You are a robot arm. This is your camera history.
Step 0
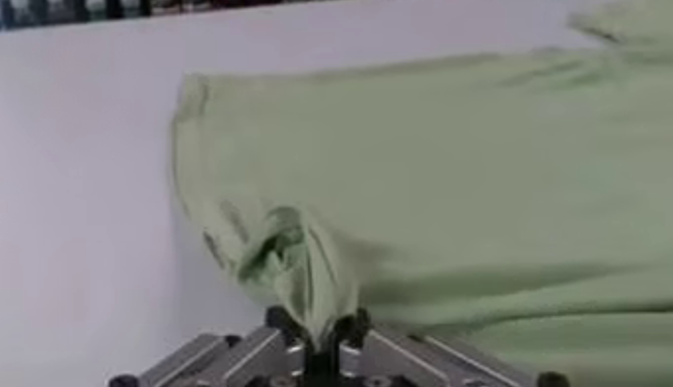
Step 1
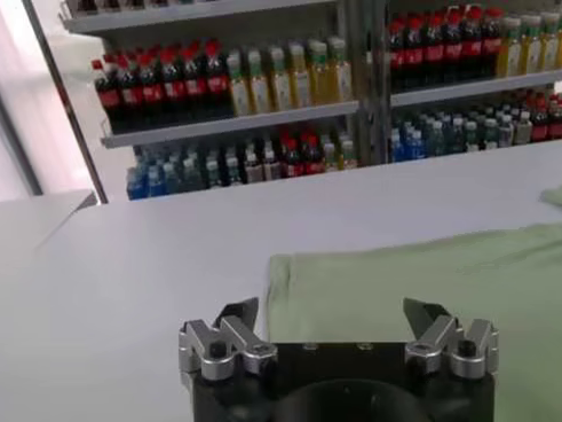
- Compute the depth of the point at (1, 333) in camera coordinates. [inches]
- 13.8 in
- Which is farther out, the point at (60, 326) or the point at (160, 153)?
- The point at (160, 153)
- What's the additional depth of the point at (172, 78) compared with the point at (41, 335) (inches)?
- 34.3 in
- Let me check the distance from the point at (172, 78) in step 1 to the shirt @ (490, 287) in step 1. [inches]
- 45.1 in
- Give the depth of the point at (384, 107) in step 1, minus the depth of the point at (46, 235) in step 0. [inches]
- 34.5 in
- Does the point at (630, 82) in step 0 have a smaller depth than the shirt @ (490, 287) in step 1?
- No
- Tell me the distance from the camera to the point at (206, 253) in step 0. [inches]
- 12.5 in
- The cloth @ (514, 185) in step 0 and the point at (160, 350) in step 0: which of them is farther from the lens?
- The cloth @ (514, 185) in step 0
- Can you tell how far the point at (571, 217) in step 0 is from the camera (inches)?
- 13.2 in
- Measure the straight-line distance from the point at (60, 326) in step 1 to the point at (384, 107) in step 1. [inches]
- 43.3 in
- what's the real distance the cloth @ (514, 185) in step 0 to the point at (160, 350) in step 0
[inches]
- 8.0 in
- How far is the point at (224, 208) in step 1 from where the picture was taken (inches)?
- 19.9 in
